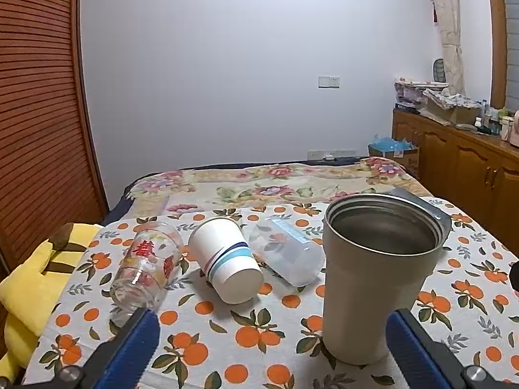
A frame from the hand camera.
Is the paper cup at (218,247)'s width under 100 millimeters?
yes
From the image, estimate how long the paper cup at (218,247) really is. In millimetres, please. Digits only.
103
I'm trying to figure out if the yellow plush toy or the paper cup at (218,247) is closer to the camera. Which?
paper cup
